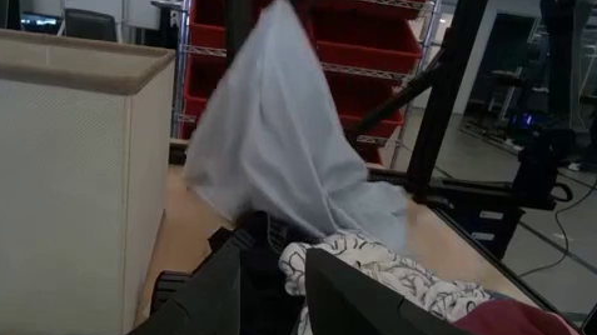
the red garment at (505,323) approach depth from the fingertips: 0.13 m
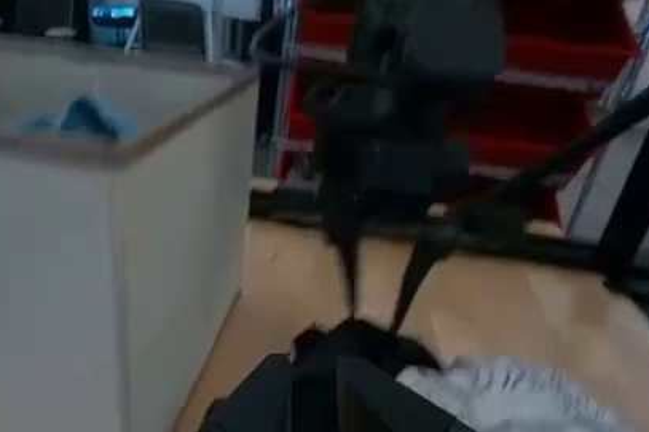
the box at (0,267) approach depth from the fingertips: 0.09 m
